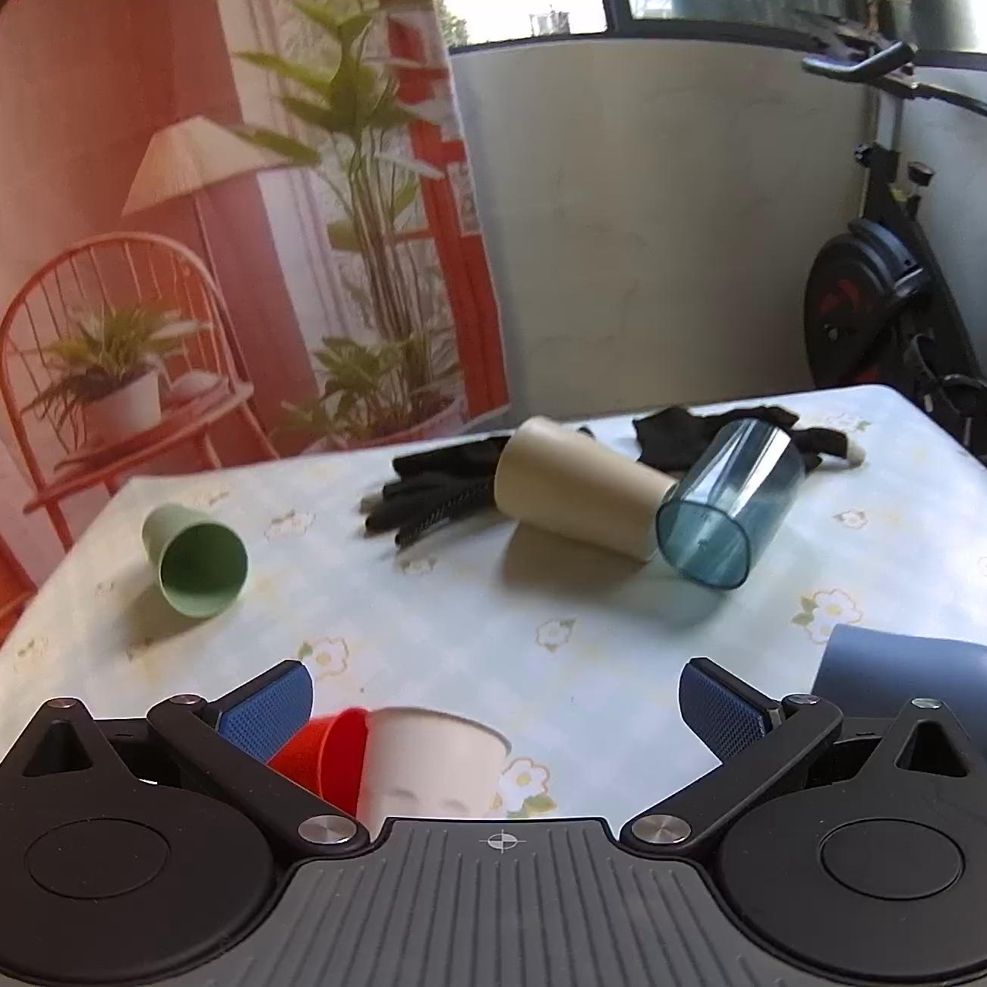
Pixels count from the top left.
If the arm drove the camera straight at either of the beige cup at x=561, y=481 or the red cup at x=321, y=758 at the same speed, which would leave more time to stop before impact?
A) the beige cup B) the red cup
A) the beige cup
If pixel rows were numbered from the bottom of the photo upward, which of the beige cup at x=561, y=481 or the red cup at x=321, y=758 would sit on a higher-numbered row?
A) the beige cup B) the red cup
A) the beige cup
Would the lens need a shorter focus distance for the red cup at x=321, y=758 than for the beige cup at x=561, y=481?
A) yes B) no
A) yes
